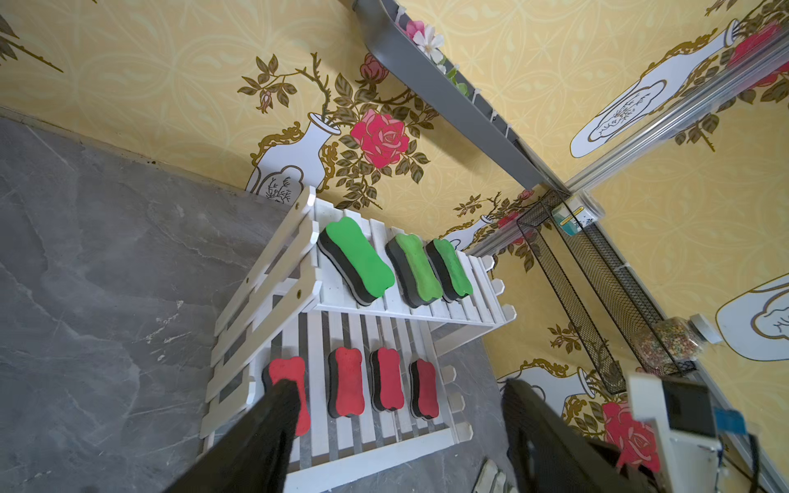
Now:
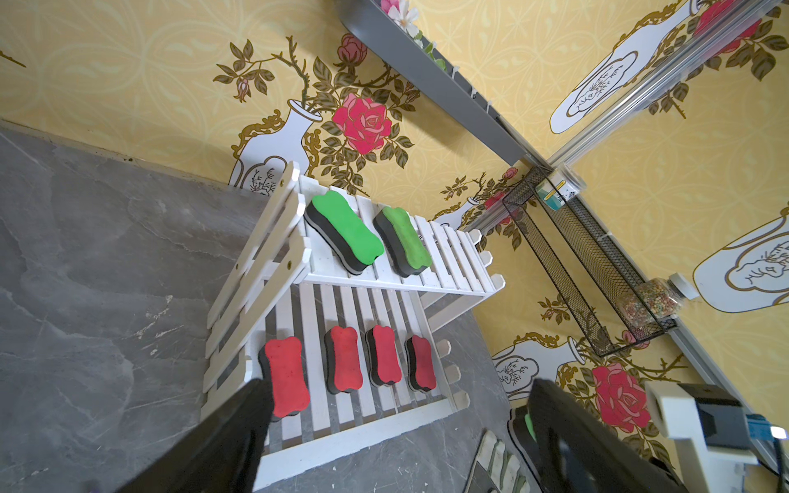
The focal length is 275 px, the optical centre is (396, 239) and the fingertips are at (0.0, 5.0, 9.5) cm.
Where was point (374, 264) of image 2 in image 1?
[384, 294]
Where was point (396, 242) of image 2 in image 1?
[407, 271]
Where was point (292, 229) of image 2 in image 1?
[304, 256]
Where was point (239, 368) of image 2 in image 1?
[243, 388]
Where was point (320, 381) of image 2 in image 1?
[322, 404]
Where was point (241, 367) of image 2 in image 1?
[245, 387]
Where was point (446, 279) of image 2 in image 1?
[455, 309]
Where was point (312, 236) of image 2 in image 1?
[324, 265]
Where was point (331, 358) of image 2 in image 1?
[334, 380]
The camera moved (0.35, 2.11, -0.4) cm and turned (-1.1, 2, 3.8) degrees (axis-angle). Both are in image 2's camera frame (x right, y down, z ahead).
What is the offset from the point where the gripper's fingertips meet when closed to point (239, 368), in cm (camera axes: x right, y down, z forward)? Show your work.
Match in image 1: (243, 388)
Lens distortion: small
Without the rotation = (243, 388) rotated by (1.1, -2, -3.8) degrees = (242, 394)
Parallax in y = 394 - 368 = 26 px
Pixels from centre = 394 - 239 = 155 px
Depth = (focal length × move down - pixels from centre × move ahead) / parallax = (275 × 2.11 - 155 × (-0.4)) / 26 = (580.25 - (-62)) / 26 = 642.25 / 26 = 24.7 cm
Right of the camera ≈ -14.1 cm
Down from the camera ≈ 10.9 cm
Offset = (right, down, depth) - fingertips = (-14.1, 10.9, 24.7) - (0.0, 5.0, 9.5) = (-14.1, 5.9, 15.2) cm
Between the fingers? no
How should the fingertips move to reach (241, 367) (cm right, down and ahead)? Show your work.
Match in image 1: (245, 387)
Lens distortion: small
Without the rotation = (245, 387) rotated by (1.1, -2, -3.8) degrees = (244, 393)
Parallax in y = 393 - 367 = 26 px
Pixels from centre = 393 - 239 = 154 px
Depth = (focal length × move down - pixels from centre × move ahead) / parallax = (275 × 2.11 - 154 × (-0.4)) / 26 = (580.25 - (-61.6)) / 26 = 641.85 / 26 = 24.7 cm
Right of the camera ≈ -13.9 cm
Down from the camera ≈ 10.8 cm
Offset = (right, down, depth) - fingertips = (-13.9, 10.8, 24.7) - (0.0, 5.0, 9.5) = (-13.9, 5.8, 15.2) cm
Between the fingers? no
